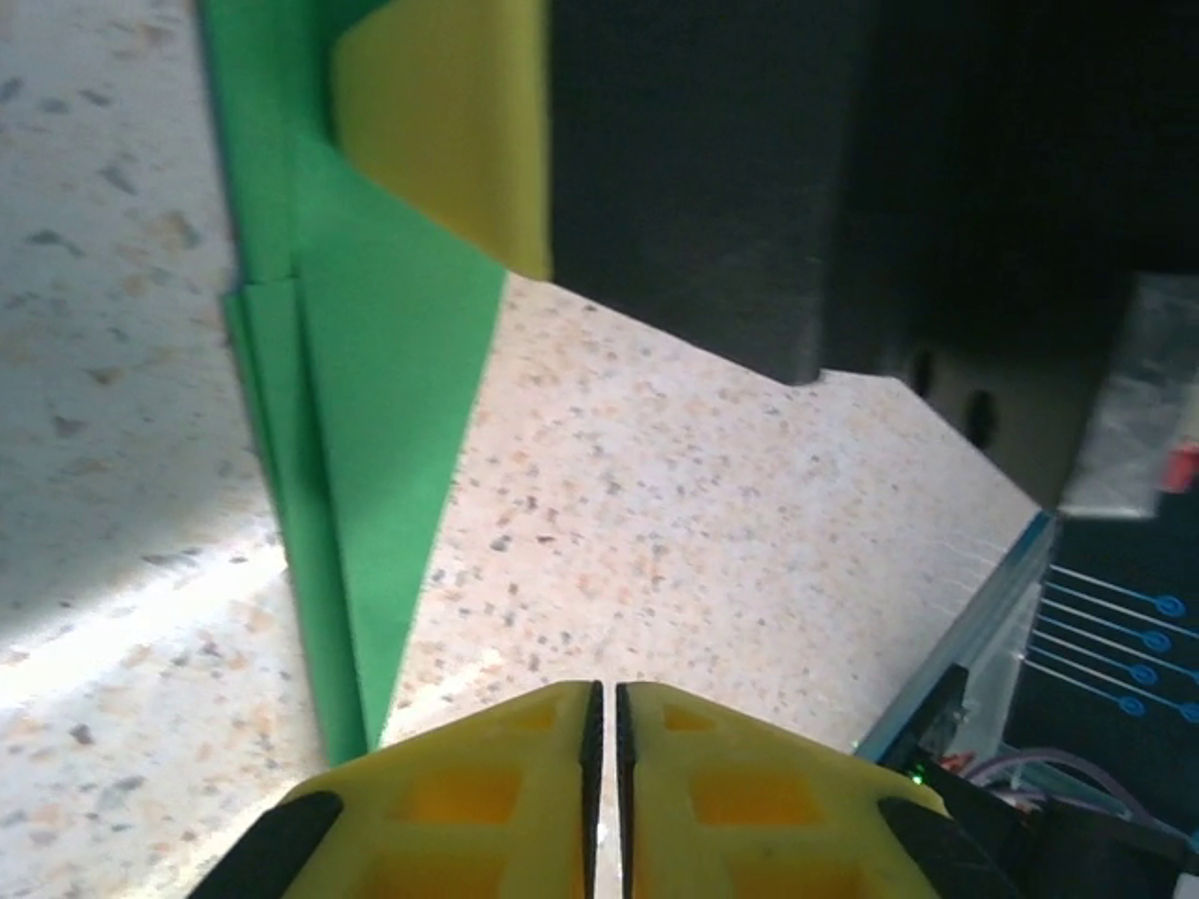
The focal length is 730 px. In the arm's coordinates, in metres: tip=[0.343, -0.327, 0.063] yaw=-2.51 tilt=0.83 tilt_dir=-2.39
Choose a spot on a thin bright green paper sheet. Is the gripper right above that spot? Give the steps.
Thin bright green paper sheet: pixel (364, 309)
Where the gripper would land: (391, 570)
Gap right in the image ≈ 0.000 m
Gap up in the image ≈ 0.046 m
Image right, in the arm's axes = (cos(yaw), sin(yaw)) = (cos(-2.51), sin(-2.51)) = (-0.807, -0.590)
Image up, in the arm's axes = (-sin(yaw), cos(yaw)) = (0.590, -0.807)
Move = gap right * image right + gap up * image up = 0.000 * (-0.807, -0.590) + 0.046 * (0.590, -0.807) = (0.027, -0.037) m
New position = tip + move = (0.343, -0.327) + (0.027, -0.037) = (0.370, -0.364) m
Length of the move = sqrt(0.027^2 + (-0.037)^2) = 0.046 m
Lined up (within 0.02 m)? 0.046 >= 0.02, so no
